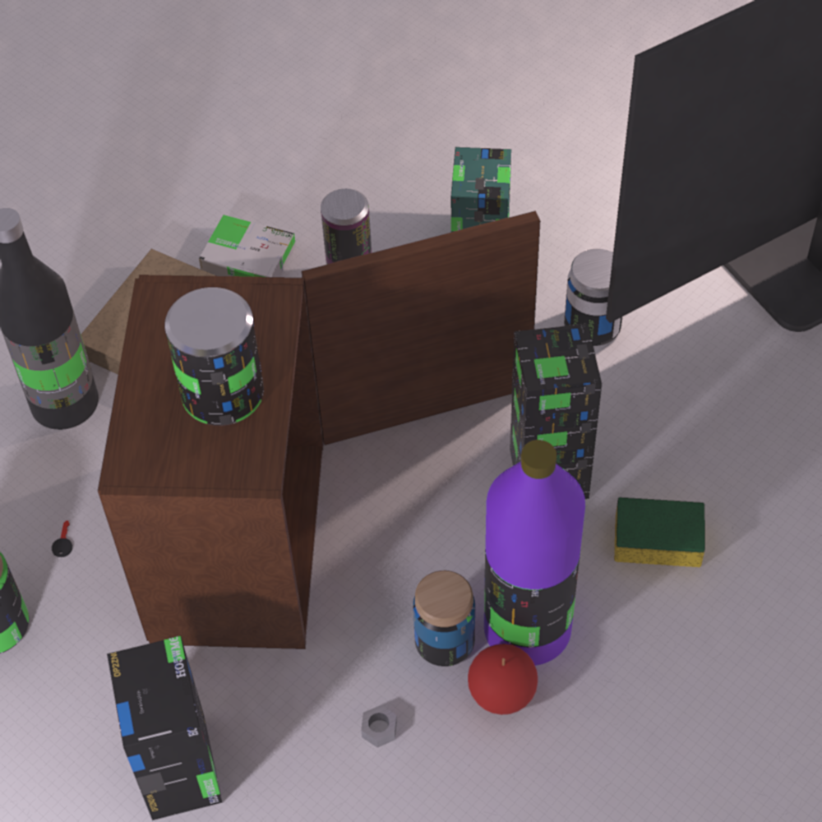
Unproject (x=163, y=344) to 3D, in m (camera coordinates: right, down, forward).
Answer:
(-0.228, -0.062, 1.560)

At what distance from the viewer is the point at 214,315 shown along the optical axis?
4.715 feet

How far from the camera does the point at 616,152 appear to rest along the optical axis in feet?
6.779

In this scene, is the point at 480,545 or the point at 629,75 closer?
the point at 480,545

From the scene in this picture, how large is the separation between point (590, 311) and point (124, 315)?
519 mm

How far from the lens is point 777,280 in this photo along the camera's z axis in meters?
1.932

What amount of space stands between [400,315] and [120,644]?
0.432m

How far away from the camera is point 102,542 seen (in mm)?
1766

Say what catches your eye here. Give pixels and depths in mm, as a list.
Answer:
- box (556, 396): 1621 mm
- bottle (533, 554): 1494 mm

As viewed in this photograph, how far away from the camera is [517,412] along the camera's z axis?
1706 millimetres

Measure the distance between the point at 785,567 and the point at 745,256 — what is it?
1.328 feet

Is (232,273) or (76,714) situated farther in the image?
(232,273)

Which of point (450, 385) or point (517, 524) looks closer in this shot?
point (517, 524)

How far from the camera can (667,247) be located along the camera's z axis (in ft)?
5.800

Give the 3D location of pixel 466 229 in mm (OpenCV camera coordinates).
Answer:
(53, -174, 1630)

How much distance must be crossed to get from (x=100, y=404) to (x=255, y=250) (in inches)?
10.13

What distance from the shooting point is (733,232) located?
1.819 meters

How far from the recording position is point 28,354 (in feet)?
5.708
